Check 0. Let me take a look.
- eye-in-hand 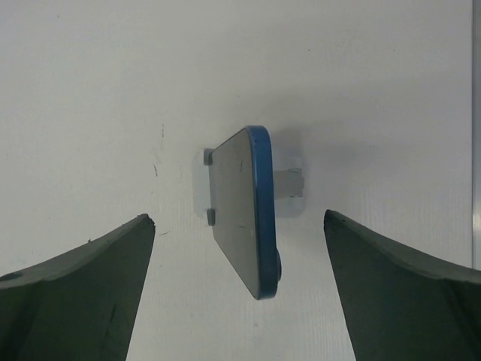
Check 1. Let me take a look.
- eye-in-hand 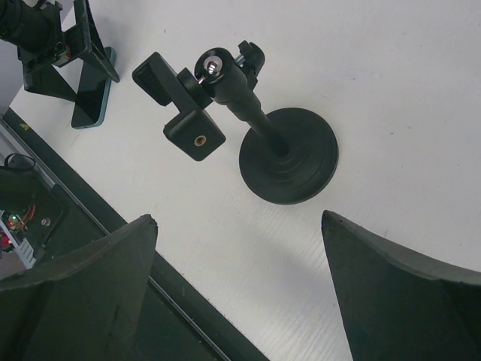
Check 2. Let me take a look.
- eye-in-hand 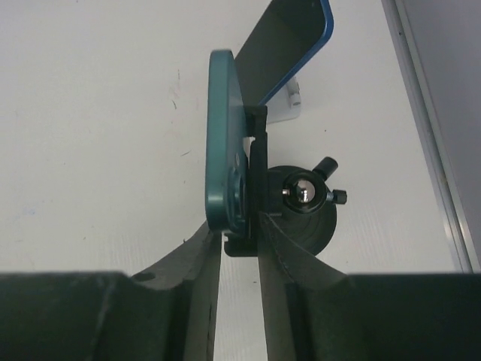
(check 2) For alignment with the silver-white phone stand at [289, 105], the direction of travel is right.
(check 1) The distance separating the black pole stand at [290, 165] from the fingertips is 175 mm.
